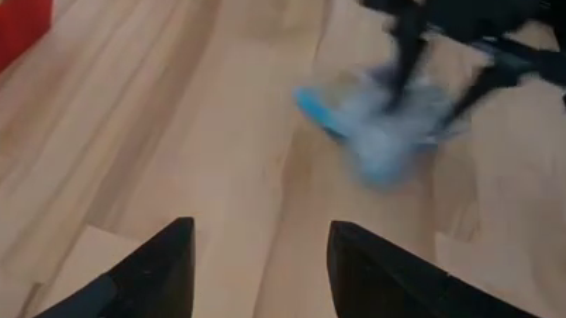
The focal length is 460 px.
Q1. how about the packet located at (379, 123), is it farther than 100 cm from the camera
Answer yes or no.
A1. No

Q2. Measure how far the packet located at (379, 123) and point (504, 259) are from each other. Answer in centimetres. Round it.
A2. It's about 16 cm.

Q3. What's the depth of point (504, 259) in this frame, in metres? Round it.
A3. It's 0.43 m away.

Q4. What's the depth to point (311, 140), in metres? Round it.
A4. Approximately 0.44 m.

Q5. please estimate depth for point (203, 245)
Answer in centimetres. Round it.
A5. I'd say 34 cm.

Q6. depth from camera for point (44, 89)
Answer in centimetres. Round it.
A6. It's 37 cm away.

